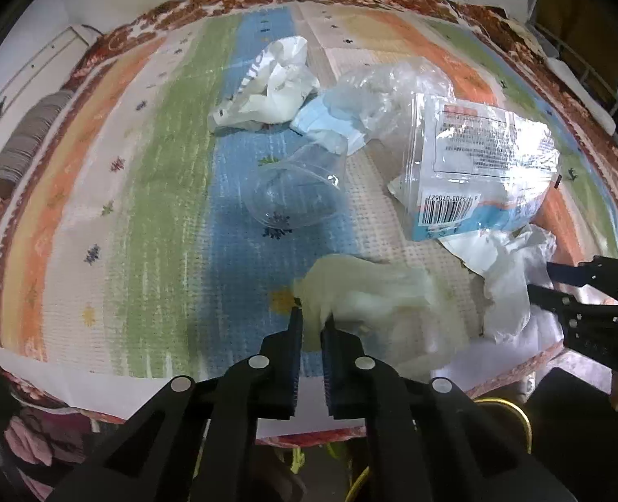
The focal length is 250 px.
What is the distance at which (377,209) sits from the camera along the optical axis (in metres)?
0.187

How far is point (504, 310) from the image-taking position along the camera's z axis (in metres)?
0.137

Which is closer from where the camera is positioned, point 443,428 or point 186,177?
point 443,428

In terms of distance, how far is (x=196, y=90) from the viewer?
0.267 meters

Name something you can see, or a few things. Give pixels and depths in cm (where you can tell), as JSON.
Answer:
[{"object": "crumpled white bag", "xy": [270, 91], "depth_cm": 18.0}, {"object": "striped cloth-covered table", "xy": [103, 189], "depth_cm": 20.8}, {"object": "blue face mask", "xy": [327, 128], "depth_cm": 21.5}, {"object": "clear plastic cup", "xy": [299, 189]}, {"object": "pale yellow wrapper", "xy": [372, 291]}]

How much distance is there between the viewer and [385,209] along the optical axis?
18.6 centimetres

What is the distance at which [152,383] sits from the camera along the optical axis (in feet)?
0.474

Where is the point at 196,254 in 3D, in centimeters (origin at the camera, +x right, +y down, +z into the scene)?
(-8.5, 0.2, 17.7)

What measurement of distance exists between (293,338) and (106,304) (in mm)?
183

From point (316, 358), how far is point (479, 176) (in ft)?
0.534

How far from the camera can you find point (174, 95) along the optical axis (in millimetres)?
266

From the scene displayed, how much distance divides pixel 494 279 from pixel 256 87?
0.239m

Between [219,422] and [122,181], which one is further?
[122,181]

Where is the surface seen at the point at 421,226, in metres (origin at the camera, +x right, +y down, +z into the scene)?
(0.078, -0.017, 0.162)

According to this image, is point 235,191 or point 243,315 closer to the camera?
point 243,315

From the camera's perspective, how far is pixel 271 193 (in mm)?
198

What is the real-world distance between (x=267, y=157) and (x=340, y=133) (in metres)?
0.071

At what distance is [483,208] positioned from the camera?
0.148 meters
